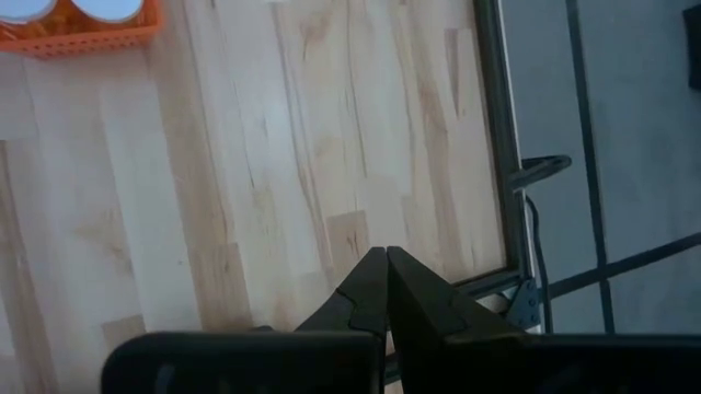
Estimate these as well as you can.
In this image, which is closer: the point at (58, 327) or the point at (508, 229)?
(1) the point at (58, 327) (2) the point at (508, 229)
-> 1
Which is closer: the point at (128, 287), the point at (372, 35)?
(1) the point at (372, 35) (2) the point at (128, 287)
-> 2
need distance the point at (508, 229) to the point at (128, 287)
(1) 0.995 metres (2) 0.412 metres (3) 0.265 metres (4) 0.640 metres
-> 2
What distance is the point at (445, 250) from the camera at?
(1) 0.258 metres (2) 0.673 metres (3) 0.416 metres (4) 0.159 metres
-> 3
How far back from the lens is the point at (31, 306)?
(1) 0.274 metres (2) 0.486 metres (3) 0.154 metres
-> 1
